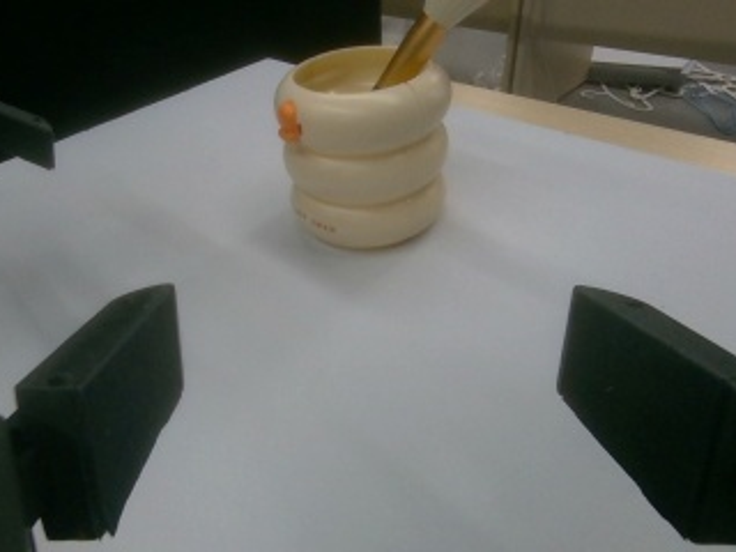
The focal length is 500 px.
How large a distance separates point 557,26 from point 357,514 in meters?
1.955

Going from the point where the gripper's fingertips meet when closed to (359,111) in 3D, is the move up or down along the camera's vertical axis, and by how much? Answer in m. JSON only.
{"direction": "up", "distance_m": 0.091}

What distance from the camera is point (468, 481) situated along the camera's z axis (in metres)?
0.206

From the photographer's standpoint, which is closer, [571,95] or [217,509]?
[217,509]

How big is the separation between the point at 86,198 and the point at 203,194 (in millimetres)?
101

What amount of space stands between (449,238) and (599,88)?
2.409 m

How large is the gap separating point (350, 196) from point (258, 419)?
0.443 feet

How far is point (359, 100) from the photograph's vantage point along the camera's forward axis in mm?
259

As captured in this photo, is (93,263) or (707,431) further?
(93,263)

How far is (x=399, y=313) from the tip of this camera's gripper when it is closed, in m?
0.168

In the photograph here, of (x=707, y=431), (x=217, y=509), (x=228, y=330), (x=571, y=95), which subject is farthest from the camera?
(x=571, y=95)

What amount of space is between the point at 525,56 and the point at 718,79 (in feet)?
3.499

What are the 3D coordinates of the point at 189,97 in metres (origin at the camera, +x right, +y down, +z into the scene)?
(-0.200, -0.200, 0.544)

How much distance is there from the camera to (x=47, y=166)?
245 mm

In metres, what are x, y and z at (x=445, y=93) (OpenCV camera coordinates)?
(0.042, -0.102, 0.282)

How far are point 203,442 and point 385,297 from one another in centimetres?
12.5

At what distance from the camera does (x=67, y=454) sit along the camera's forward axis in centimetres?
6.1

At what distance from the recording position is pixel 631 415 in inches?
3.32

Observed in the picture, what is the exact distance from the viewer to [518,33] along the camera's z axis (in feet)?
6.085

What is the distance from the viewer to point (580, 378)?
0.096 meters

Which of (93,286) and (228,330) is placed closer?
(228,330)

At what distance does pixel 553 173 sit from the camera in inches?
15.08

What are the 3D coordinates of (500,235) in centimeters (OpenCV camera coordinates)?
(8.3, -2.6, 32.7)

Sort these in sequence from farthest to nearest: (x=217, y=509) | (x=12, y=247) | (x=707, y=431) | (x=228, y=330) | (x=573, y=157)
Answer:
(x=573, y=157)
(x=12, y=247)
(x=228, y=330)
(x=217, y=509)
(x=707, y=431)

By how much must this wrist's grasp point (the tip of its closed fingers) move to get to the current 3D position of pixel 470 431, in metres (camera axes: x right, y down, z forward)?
(0.046, 0.061, 0.111)

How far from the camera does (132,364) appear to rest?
0.238ft

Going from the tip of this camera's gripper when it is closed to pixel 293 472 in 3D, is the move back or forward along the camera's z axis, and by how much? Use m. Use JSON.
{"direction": "forward", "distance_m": 0.098}
